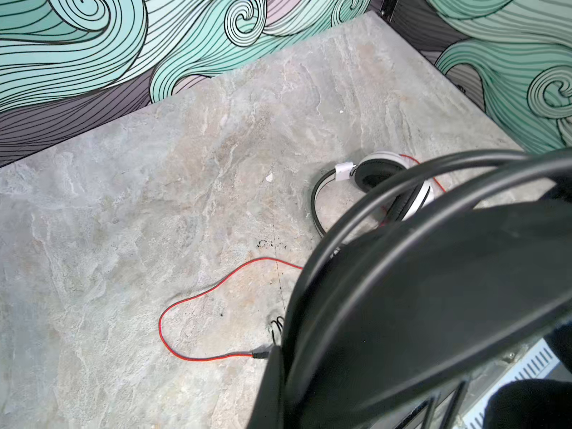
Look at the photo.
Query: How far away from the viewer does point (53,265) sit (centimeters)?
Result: Point (53,265) sits about 44.0 cm away.
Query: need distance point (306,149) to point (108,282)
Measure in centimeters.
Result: Roughly 46.3 cm.
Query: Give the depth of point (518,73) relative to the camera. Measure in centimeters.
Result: About 59.1 cm from the camera.
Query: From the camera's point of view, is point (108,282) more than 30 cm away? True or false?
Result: true
